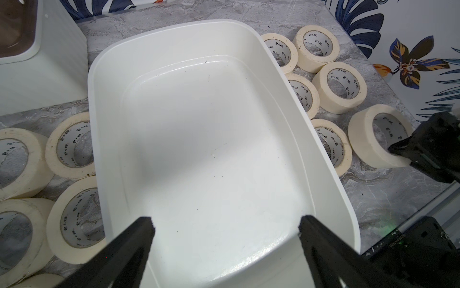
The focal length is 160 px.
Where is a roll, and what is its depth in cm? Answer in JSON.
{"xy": [381, 116], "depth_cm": 35.1}
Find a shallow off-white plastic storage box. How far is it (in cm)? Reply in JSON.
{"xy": [211, 159], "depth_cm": 32.7}
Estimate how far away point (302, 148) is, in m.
0.300
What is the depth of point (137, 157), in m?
0.314
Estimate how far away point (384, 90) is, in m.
0.426
